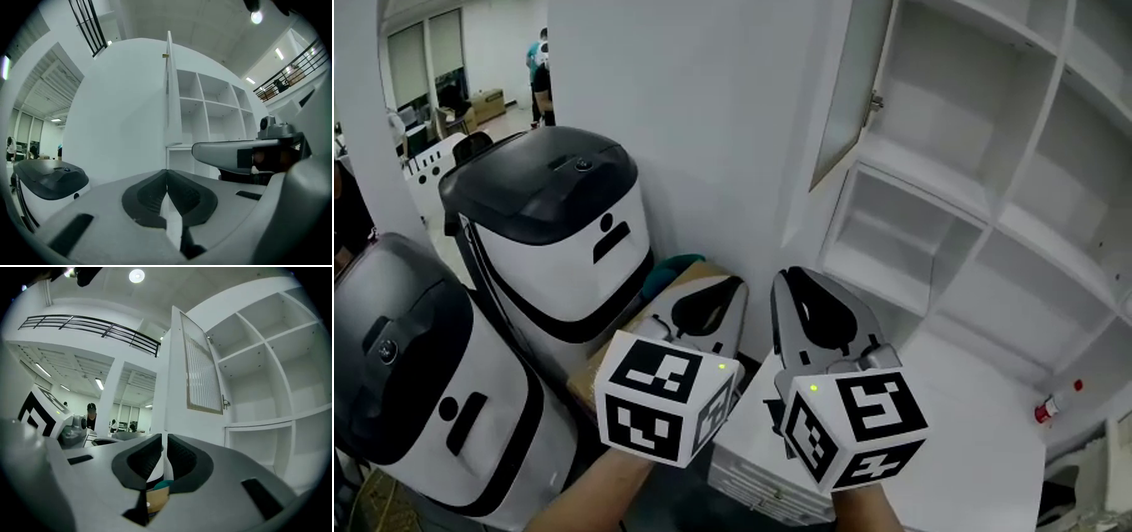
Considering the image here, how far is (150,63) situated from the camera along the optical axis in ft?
2.830

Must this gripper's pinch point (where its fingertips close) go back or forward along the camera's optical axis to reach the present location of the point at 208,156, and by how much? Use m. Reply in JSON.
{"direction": "back", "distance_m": 0.030}

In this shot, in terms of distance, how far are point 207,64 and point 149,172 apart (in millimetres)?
1786

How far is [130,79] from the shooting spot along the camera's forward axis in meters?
0.781

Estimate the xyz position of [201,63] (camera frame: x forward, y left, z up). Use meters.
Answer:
(0.981, -0.569, 1.112)

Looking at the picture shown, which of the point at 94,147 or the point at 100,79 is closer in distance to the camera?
the point at 94,147

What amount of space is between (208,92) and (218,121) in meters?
0.371

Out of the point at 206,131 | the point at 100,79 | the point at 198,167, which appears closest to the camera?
the point at 206,131

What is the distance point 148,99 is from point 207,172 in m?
0.799

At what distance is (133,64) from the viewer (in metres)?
0.847

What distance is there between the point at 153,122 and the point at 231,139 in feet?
2.575

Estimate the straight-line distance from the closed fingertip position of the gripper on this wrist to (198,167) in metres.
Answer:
0.572

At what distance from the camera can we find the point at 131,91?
75.0cm

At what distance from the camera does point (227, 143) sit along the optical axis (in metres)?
0.067

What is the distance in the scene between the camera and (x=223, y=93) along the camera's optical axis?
0.737 metres

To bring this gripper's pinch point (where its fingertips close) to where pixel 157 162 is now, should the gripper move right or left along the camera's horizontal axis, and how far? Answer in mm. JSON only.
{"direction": "left", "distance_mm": 78}

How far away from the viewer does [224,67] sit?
110.9 centimetres

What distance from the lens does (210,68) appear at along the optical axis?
0.977m

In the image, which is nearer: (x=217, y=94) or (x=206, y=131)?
(x=206, y=131)

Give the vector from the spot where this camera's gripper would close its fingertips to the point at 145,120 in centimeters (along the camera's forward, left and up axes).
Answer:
(58.8, 19.6, 15.3)

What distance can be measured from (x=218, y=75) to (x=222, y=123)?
0.875 metres

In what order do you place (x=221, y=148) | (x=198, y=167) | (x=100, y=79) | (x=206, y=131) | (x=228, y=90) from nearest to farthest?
(x=221, y=148), (x=206, y=131), (x=198, y=167), (x=228, y=90), (x=100, y=79)

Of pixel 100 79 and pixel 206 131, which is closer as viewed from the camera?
pixel 206 131

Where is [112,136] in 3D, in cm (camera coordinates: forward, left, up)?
(64.3, 49.2, -4.8)

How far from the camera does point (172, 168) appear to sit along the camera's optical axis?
1.995 ft

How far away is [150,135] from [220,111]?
2.267 feet

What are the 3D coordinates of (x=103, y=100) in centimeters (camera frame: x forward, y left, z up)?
(70.5, 69.7, 34.1)
